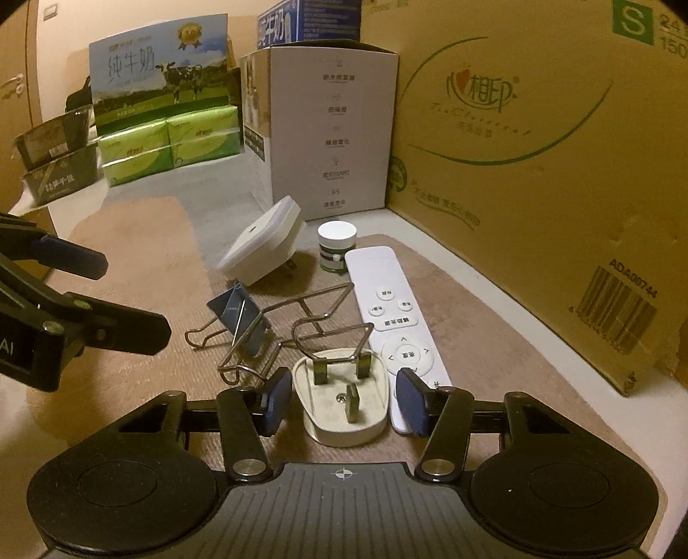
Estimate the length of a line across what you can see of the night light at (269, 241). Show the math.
Actual size ~ 7.2 cm
Endpoints: (226, 278), (300, 216)
Apparent size = sqrt((300 - 226)**2 + (278 - 216)**2) = 97 px
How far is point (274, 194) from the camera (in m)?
0.294
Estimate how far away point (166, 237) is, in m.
0.300
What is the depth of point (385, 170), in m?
0.331
